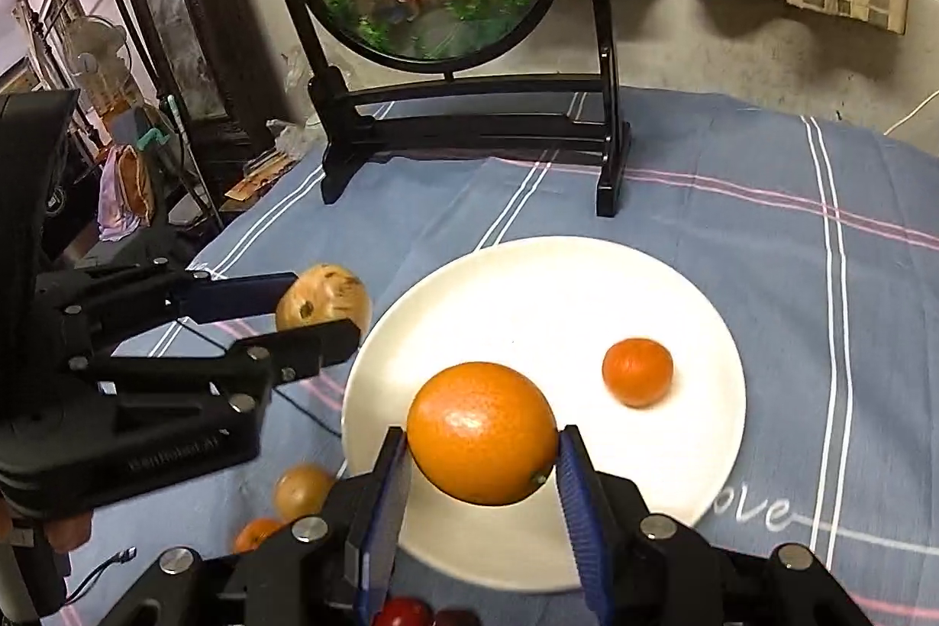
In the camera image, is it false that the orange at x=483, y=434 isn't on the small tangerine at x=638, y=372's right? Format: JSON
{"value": "no"}
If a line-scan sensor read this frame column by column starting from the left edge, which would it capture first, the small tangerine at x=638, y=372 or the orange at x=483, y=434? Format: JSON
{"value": "the orange"}
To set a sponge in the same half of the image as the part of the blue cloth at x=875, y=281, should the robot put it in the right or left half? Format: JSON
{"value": "right"}
